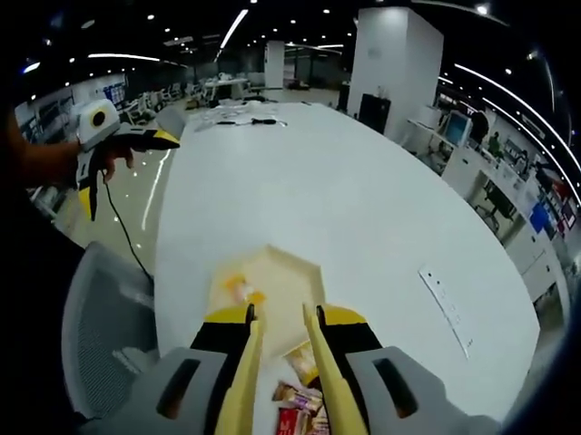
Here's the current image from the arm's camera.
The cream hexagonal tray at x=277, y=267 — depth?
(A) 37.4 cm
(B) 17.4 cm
A
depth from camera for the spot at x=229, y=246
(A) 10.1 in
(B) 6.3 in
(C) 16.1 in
C
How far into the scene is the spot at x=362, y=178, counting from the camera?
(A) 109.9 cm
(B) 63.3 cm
B
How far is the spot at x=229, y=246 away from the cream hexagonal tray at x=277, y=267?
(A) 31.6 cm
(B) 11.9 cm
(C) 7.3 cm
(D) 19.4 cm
B
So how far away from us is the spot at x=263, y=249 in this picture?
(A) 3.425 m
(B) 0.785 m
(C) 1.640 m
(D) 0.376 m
D
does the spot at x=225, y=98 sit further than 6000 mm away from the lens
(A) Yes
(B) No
B
